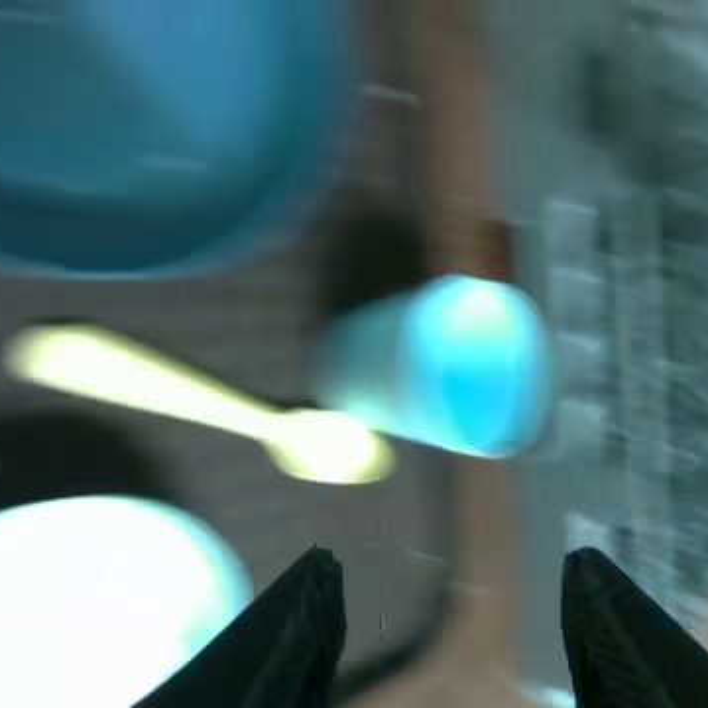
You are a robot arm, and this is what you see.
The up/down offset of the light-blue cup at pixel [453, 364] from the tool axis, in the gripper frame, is 72 millimetres down.
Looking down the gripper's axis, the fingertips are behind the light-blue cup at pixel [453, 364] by 212 millimetres.
